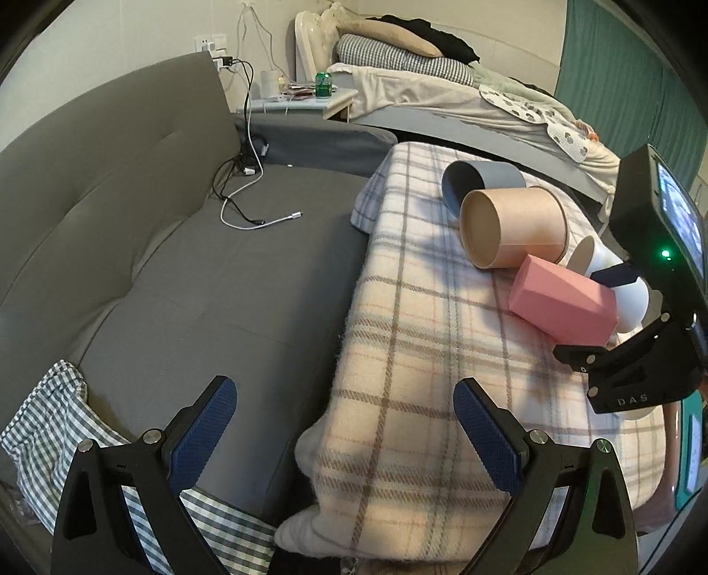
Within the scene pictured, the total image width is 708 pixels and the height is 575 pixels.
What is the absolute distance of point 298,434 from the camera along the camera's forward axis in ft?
1.14

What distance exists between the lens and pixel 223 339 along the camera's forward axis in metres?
0.42

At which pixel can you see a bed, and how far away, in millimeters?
(442, 93), 1046 millimeters

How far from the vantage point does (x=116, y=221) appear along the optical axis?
1.359 feet

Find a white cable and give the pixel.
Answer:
(255,227)

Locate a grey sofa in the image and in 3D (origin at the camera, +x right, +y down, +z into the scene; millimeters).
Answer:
(155,230), at (-456, -176, 527)

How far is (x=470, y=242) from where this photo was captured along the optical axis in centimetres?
24.5

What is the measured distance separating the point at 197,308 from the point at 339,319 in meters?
0.27

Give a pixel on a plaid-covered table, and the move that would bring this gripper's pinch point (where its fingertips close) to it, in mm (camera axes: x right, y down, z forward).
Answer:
(420, 354), offset (55, 1, 55)

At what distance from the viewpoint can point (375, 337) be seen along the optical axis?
19.1cm

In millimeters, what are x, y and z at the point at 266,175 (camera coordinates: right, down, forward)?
(-235, -387, 743)

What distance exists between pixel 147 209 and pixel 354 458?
66.1 centimetres

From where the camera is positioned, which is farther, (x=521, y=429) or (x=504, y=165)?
(x=504, y=165)

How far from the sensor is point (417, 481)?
132mm

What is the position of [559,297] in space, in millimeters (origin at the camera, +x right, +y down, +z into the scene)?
(163, -4, 158)

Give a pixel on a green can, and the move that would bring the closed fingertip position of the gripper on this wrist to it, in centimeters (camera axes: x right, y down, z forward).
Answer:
(323, 84), offset (-8.1, -89.9, 68.8)

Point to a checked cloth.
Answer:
(48,424)

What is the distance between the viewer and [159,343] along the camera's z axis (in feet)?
1.32

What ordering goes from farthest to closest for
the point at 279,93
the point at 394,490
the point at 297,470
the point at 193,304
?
the point at 279,93, the point at 193,304, the point at 297,470, the point at 394,490

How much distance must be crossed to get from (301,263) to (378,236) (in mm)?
286

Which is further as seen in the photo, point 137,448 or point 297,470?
point 297,470

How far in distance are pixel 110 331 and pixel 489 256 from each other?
2.122ft

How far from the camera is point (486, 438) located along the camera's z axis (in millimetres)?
75
